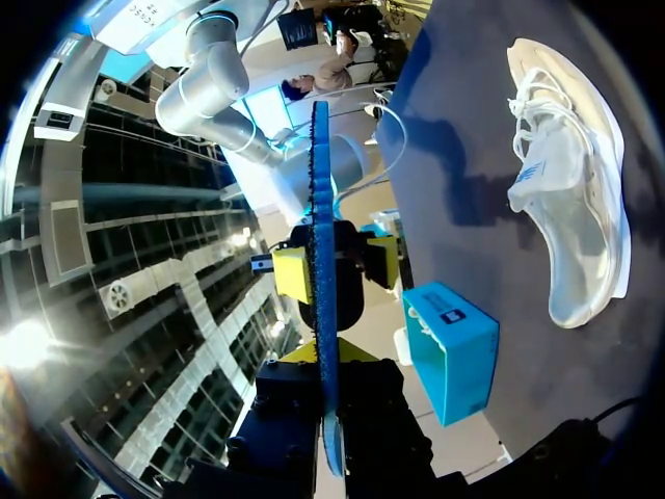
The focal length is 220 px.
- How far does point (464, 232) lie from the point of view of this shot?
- About 44.2 centimetres.
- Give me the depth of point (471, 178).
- About 35.2 centimetres.
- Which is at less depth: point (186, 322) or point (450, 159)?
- Point (450, 159).
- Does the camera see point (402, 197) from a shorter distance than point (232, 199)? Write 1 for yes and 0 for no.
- 1
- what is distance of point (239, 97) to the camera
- About 29.7 centimetres.
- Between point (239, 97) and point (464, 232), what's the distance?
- About 55.0 centimetres.
